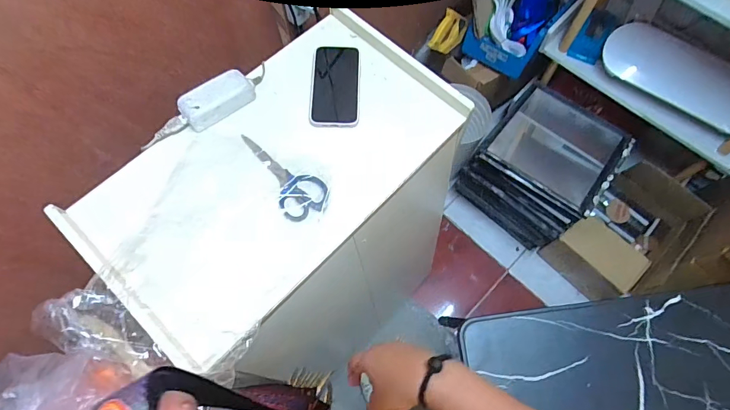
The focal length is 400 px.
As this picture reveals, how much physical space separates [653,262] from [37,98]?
143.9 centimetres

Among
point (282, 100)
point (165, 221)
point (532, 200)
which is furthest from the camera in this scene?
point (532, 200)

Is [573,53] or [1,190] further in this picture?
[573,53]

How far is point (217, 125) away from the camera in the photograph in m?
0.609

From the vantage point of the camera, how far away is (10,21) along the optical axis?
1.772 ft

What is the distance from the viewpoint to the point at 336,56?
658mm

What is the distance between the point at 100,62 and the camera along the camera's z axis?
65.0 cm

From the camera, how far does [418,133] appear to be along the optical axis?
609 mm

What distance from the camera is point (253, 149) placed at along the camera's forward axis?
1.931 feet

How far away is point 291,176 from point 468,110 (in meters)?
0.284

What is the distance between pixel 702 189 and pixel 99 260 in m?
1.693

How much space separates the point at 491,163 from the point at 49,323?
1.066 meters

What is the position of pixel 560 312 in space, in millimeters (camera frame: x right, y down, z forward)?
(302, 166, 605)

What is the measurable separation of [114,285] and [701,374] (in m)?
0.805

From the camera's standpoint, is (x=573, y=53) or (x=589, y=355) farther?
(x=573, y=53)

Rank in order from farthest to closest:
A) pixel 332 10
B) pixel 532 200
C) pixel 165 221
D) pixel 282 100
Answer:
pixel 532 200 > pixel 332 10 > pixel 282 100 > pixel 165 221

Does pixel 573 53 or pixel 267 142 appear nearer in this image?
pixel 267 142

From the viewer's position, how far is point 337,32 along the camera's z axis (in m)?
0.694

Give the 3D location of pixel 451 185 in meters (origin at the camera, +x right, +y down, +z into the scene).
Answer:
(0.299, -0.069, 1.377)

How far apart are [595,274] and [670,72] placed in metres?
0.792

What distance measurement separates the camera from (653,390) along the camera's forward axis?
1.824 ft

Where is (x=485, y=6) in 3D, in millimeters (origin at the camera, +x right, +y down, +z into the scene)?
(360, -590, 1192)

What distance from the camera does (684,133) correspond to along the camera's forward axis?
109.4 centimetres
